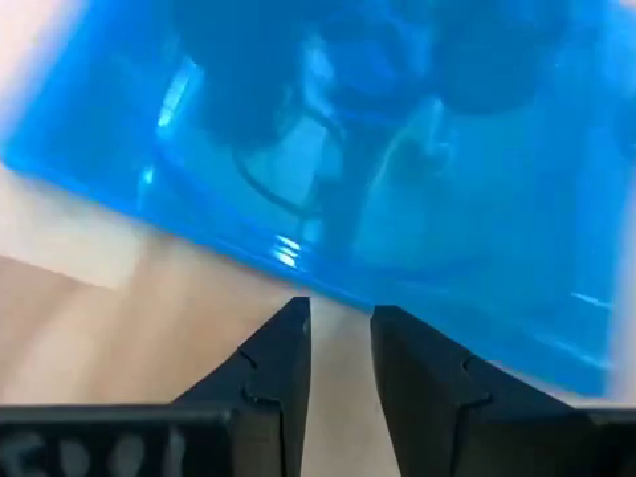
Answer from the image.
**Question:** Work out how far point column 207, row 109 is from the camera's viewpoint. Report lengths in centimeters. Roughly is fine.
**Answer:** 12 cm

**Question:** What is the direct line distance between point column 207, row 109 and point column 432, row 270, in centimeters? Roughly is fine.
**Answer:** 8 cm

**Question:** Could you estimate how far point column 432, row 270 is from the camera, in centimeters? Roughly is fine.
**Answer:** 13 cm

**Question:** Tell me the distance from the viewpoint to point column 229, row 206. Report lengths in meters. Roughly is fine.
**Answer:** 0.12 m

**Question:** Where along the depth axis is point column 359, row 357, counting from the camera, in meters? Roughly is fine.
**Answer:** 0.12 m

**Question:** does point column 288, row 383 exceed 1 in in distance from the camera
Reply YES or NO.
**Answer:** YES

